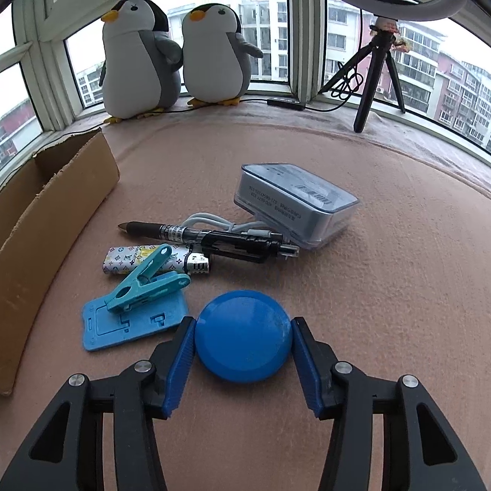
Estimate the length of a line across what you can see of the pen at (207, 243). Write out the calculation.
Physical size ≈ 1.5 cm
Edge pixels: (206, 254), (209, 230)
Size in the image = √((209 − 206)² + (254 − 230)²) = 24 px
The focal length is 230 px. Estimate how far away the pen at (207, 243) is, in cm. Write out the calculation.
Distance from the camera = focal length × physical size / size in the image = 230 × 1.5 / 24 = 14.4 cm
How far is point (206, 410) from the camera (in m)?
0.104
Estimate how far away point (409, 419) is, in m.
0.044
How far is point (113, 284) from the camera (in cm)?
15.1
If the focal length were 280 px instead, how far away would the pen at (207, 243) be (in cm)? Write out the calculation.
Distance from the camera = focal length × physical size / size in the image = 280 × 1.5 / 24 = 17.5 cm
